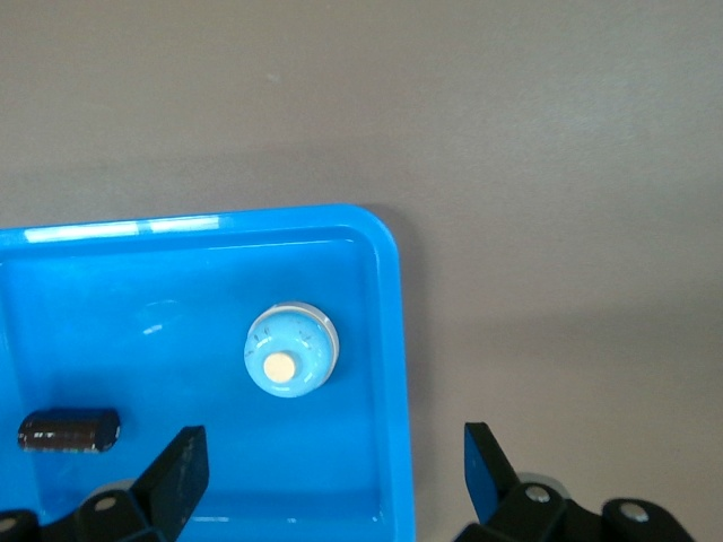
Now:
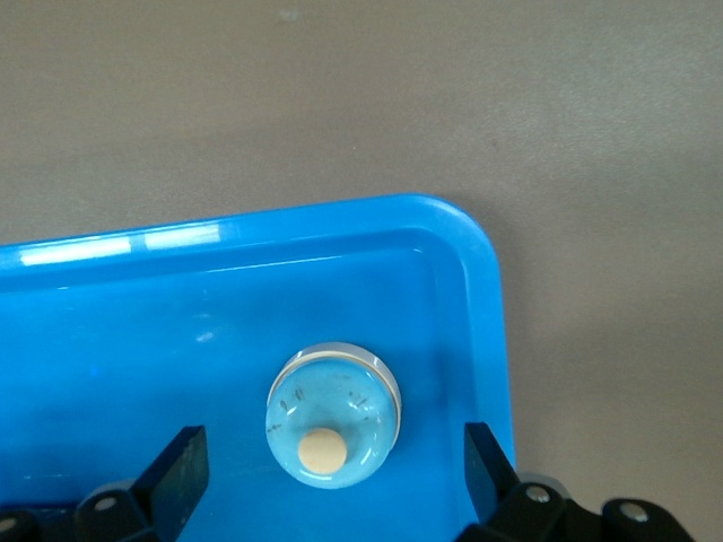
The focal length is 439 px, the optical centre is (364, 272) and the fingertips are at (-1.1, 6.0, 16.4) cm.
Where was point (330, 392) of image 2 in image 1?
[287, 331]
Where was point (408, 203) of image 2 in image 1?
[345, 210]
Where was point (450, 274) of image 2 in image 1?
[371, 260]
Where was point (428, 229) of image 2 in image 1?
[357, 229]
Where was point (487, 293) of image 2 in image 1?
[391, 273]
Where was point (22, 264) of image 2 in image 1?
[71, 238]
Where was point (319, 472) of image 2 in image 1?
[276, 381]
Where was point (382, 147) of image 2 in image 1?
[332, 170]
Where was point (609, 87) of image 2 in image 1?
[483, 139]
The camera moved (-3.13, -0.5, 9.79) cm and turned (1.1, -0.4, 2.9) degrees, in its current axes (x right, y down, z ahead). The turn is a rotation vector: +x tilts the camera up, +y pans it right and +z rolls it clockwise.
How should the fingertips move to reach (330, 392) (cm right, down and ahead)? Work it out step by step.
In image 1: (287, 331)
Lens distortion: small
Without the rotation = (287, 331) rotated by (-1.1, 0.4, -2.9) degrees = (293, 343)
Disparity in y = 343 − 392 = -49 px
Pixels from centre = 343 − 272 = 71 px
Depth = (focal length × move down − pixels from centre × move ahead) / disparity = (439 × (-0.5) − 71 × 9.79) / (-49) = (-219.5 − 695.09) / (-49) = -914.59 / (-49) = 18.7 cm
Right of the camera = (x − centre x) × depth / focal length = (330 − 364) × 18.7 / 439 = -1.4 cm
Down from the camera = (y − centre y) × depth / focal length = (392 − 272) × 18.7 / 439 = 5.1 cm
Offset = (right, down, depth) − fingertips = (-1.4, 5.1, 18.7) − (-1.1, 6.0, 16.4) = (-0.3, -0.9, 2.3) cm
Between the fingers? no
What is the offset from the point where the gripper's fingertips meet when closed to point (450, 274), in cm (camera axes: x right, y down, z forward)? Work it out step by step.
In image 1: (371, 260)
Lens distortion: small
Without the rotation = (371, 260) rotated by (-1.1, 0.4, -2.9) degrees = (374, 268)
Disparity in x = 374 − 450 = -76 px
Pixels from centre = 374 − 364 = 10 px
Depth = (focal length × move right − pixels from centre × move ahead) / disparity = (439 × (-3.13) − 10 × 9.79) / (-76) = (-1374.07 − 97.9) / (-76) = -1471.97 / (-76) = 19.4 cm
Right of the camera = (x − centre x) × depth / focal length = (450 − 364) × 19.4 / 439 = 3.8 cm
Down from the camera = (y − centre y) × depth / focal length = (274 − 272) × 19.4 / 439 = 0.1 cm
Offset = (right, down, depth) − fingertips = (3.8, 0.1, 19.4) − (-1.1, 6.0, 16.4) = (4.9, -5.9, 3.0) cm
Between the fingers? no
